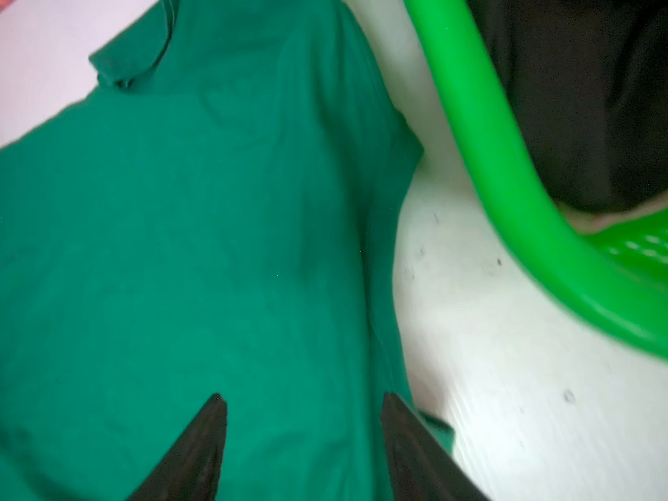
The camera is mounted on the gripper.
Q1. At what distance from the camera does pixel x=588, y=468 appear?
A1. approx. 15.9 cm

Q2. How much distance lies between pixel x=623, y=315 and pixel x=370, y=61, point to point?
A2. approx. 17.0 cm

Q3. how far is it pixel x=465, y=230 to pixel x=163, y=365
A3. approx. 22.5 cm

